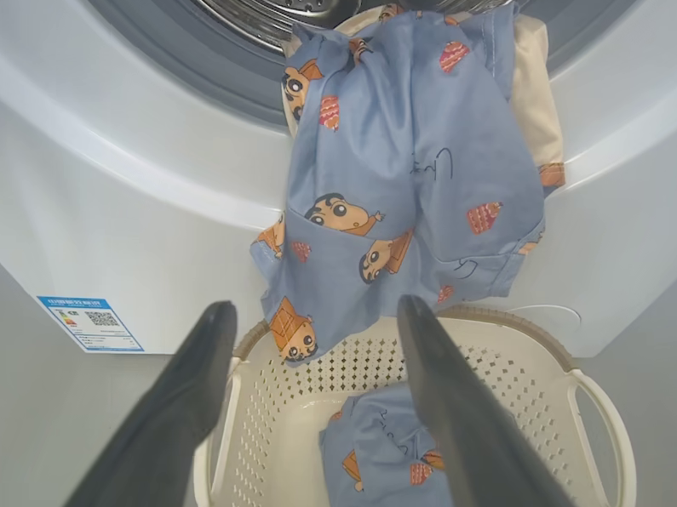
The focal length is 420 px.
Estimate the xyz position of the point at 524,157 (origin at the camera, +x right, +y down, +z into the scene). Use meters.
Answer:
(0.103, -0.053, 0.232)

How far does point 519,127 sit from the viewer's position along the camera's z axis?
0.23m

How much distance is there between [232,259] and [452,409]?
0.913 feet

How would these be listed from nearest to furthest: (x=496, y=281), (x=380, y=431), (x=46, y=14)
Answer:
(x=46, y=14)
(x=496, y=281)
(x=380, y=431)

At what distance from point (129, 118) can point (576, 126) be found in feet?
0.91

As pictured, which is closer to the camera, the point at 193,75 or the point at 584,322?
the point at 193,75

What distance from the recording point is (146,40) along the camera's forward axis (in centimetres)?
21.7

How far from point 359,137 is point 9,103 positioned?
201mm

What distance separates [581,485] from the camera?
0.32 m

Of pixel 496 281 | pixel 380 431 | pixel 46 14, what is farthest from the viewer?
pixel 380 431

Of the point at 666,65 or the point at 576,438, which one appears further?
the point at 576,438

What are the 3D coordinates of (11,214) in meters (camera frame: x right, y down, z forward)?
(-0.237, -0.028, 0.288)

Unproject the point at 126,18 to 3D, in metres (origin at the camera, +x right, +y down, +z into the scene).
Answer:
(-0.112, -0.124, 0.209)

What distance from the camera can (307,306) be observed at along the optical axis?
301 millimetres

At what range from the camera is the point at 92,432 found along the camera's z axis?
433mm

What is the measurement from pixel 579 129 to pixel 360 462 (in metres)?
0.32

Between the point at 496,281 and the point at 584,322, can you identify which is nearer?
the point at 496,281

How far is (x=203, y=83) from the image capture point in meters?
0.24

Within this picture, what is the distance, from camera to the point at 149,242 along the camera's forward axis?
0.31 meters

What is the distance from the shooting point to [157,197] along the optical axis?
280 millimetres

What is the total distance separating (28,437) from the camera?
16.68 inches

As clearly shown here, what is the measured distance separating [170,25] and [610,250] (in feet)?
1.12

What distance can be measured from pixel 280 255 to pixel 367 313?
0.253ft
